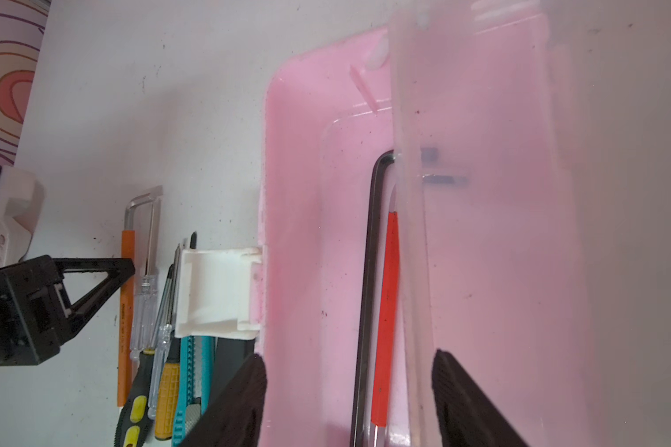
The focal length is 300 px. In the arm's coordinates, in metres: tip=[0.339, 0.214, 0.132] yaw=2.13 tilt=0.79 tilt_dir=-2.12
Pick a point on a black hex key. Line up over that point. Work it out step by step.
Black hex key: at (367, 279)
Where the gripper would land: (413, 317)
Error right in the image ≈ -0.029 m
Error up in the image ≈ 0.023 m
Image right, in the arm's axes = (cos(yaw), sin(yaw)) = (cos(2.13), sin(2.13)) = (-0.531, 0.848)
Image up, in the arm's axes = (-sin(yaw), cos(yaw)) = (-0.848, -0.531)
Move = error right × image right + error up × image up = -0.029 × (-0.531, 0.848) + 0.023 × (-0.848, -0.531) = (-0.004, -0.037) m
Goal = tip + move = (0.339, 0.214) + (-0.004, -0.037) = (0.335, 0.177) m
Length of the move = √((-0.004)² + (-0.037)²) = 0.037 m
Lined up before the move (within 0.02 m)? 0.037 ≥ 0.02, so no
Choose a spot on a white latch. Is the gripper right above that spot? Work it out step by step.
White latch: at (216, 290)
Where the gripper would land: (413, 317)
Error right in the image ≈ -0.107 m
Error up in the image ≈ 0.019 m
Image right, in the arm's axes = (cos(yaw), sin(yaw)) = (cos(2.13), sin(2.13)) = (-0.531, 0.848)
Image up, in the arm's axes = (-sin(yaw), cos(yaw)) = (-0.848, -0.531)
Move = error right × image right + error up × image up = -0.107 × (-0.531, 0.848) + 0.019 × (-0.848, -0.531) = (0.041, -0.101) m
Goal = tip + move = (0.339, 0.214) + (0.041, -0.101) = (0.380, 0.113) m
Length of the move = √(0.041² + (-0.101)²) = 0.109 m
Lined up (within 0.02 m)? 0.109 ≥ 0.02, so no
